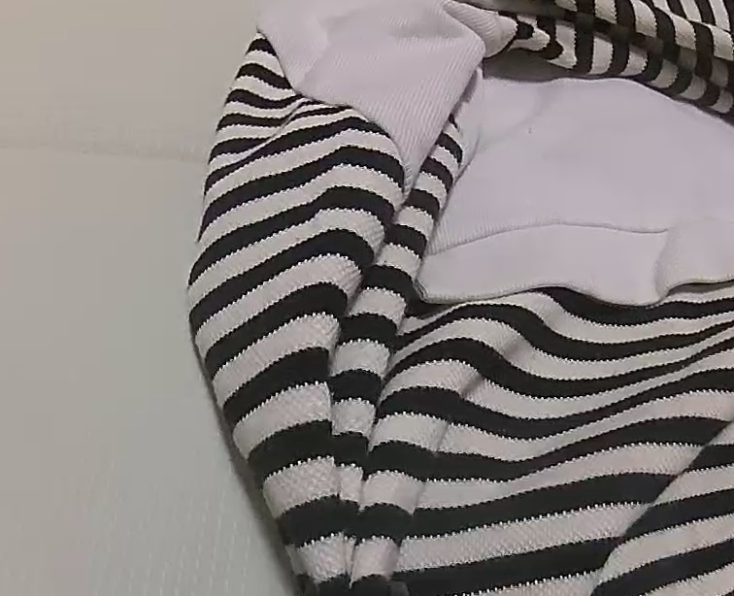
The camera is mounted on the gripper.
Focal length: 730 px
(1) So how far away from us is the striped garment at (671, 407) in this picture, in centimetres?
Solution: 18.4 centimetres
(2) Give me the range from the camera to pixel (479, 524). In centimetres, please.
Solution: 16.3 centimetres
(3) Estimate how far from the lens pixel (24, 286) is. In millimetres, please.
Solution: 202 millimetres
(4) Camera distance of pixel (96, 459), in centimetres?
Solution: 17.7 centimetres
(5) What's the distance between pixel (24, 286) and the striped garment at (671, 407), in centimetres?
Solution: 19.1 centimetres
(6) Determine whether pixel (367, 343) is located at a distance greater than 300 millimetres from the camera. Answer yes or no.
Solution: no
